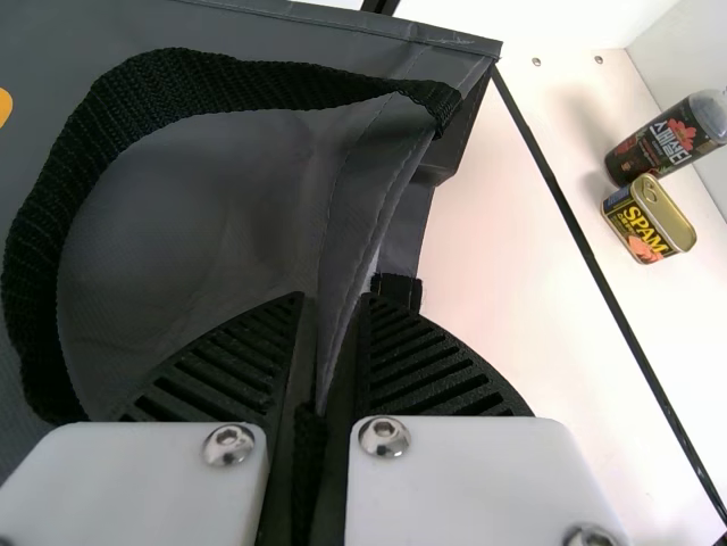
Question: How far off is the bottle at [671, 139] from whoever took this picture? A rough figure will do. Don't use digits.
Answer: Nineteen inches

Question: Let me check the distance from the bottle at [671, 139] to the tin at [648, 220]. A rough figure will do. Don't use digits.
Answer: Four inches

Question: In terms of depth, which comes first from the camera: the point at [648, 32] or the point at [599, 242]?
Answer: The point at [599, 242]

